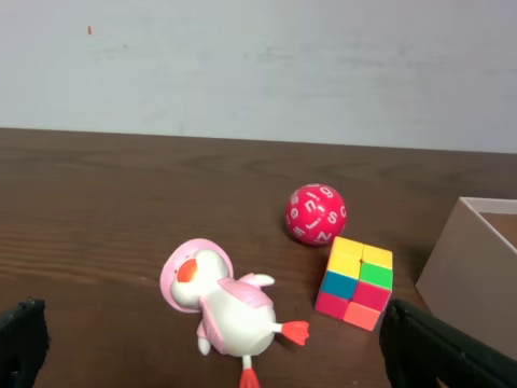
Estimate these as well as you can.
If the robot's leftward approach in the camera view was meant to end in line with the colour cube at (x=353, y=295), which error did it make, overshot or stopped short?
Options: overshot | stopped short
overshot
Taking the top-left corner as the origin, which would have the maximum y pixel coordinate, the colour cube at (x=353, y=295) or the red toy?
Options: the colour cube | the red toy
the colour cube
